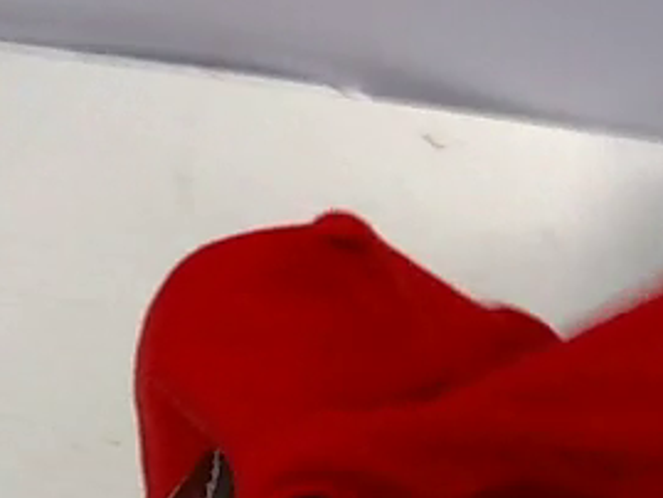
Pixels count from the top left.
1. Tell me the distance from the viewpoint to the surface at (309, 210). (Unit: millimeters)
516 millimeters
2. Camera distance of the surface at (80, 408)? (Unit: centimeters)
47 centimeters
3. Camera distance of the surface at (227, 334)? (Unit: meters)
0.15 meters
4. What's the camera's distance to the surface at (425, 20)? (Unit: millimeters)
499 millimeters
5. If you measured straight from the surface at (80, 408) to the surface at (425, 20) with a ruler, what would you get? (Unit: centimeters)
26 centimeters
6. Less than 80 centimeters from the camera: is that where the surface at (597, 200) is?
Yes
